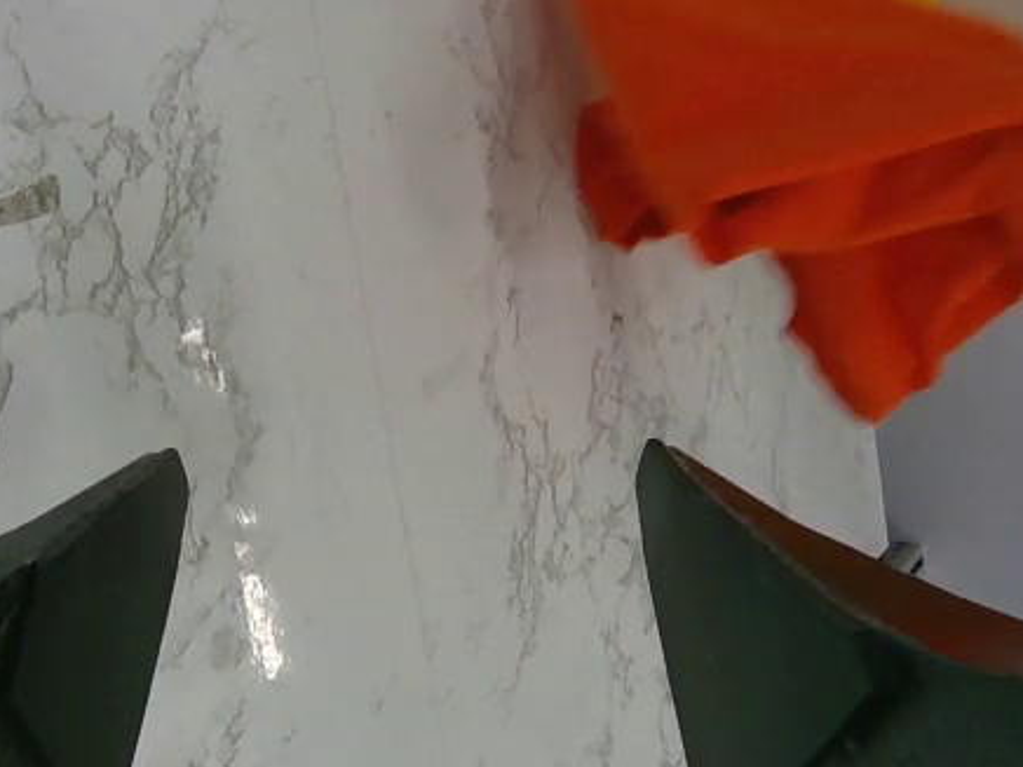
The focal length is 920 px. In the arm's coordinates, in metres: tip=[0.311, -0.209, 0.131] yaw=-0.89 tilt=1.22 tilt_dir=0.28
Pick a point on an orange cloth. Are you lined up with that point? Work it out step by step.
Orange cloth: pixel (822, 120)
Going straight down, the gripper lands at: (64, 488)
Offset right in the picture ≈ 0.185 m
Offset up in the picture ≈ 0.118 m
Picture right, in the arm's axes = (cos(yaw), sin(yaw)) = (cos(-0.89), sin(-0.89)) = (0.629, -0.777)
Picture up, in the arm's axes = (-sin(yaw), cos(yaw)) = (0.777, 0.629)
Move = offset right × picture right + offset up × picture up = 0.185 × (0.629, -0.777) + 0.118 × (0.777, 0.629) = (0.208, -0.070) m
New position = tip + move = (0.311, -0.209) + (0.208, -0.070) = (0.519, -0.279) m
Distance to move = √(0.208² + (-0.070)²) = 0.219 m
Lined up (within 0.02 m)? 0.219 ≥ 0.02, so no
